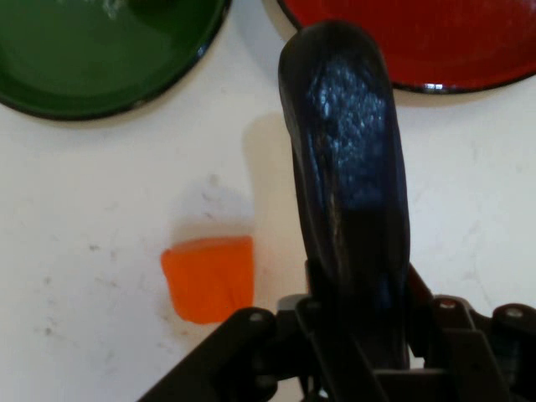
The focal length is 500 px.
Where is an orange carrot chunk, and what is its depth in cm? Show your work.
Location: (207, 271)
Edges: (168, 284), (253, 276)
Span in pixels = √((253 - 168)² + (284 - 276)²) = 85 px
True span ≈ 5.3 cm
Depth = focal length · true span / span in pixels = 500 · 5.3 / 85 = 31.2 cm
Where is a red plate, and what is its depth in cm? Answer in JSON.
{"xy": [441, 45], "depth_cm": 34.5}
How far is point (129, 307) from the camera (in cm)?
36.2
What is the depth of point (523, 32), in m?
0.34
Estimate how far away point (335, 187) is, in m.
0.16
